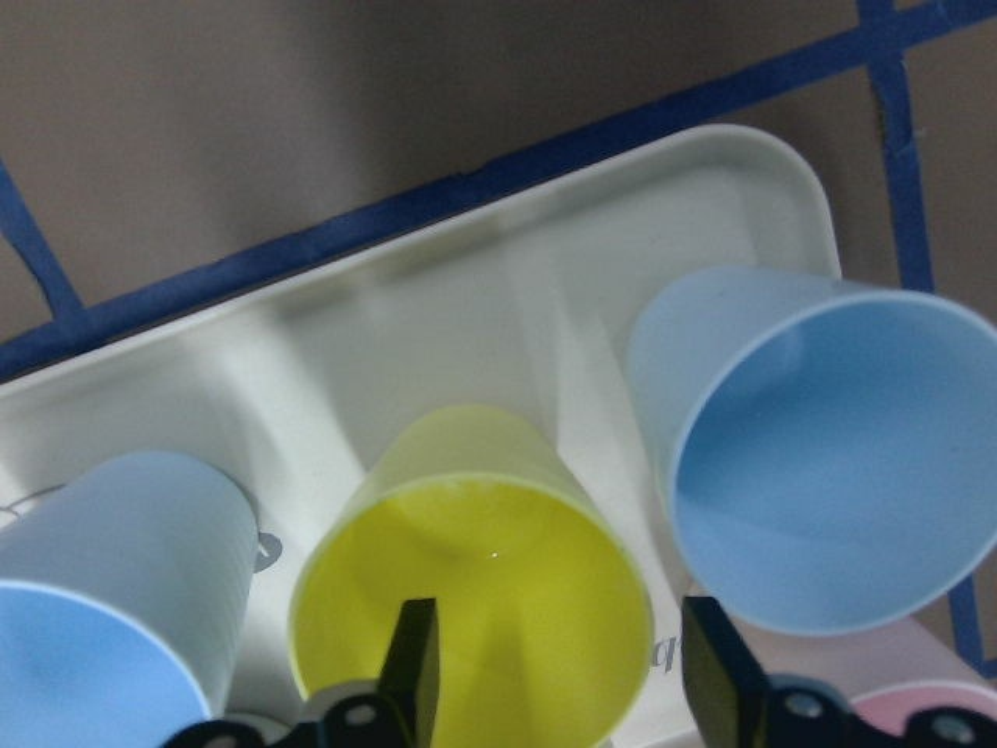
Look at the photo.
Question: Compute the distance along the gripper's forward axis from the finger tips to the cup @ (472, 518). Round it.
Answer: Something like 0.06 meters.

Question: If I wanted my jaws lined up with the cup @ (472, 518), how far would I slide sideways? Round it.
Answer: Looks like 0.02 meters to the left.

